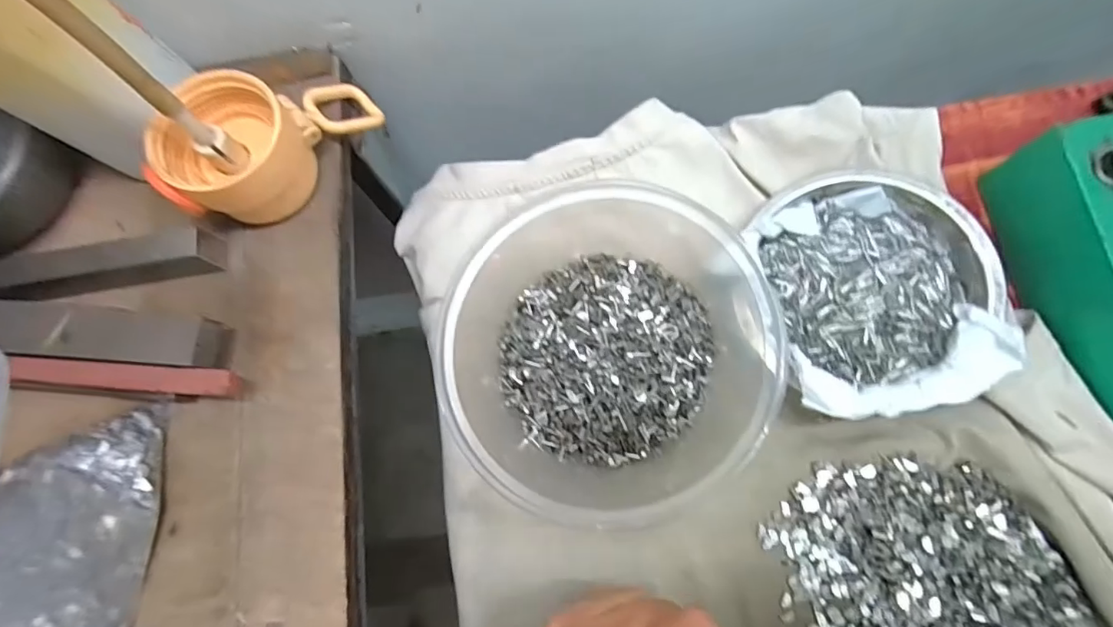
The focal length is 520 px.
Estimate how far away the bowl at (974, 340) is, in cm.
26.2
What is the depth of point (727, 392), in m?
0.217
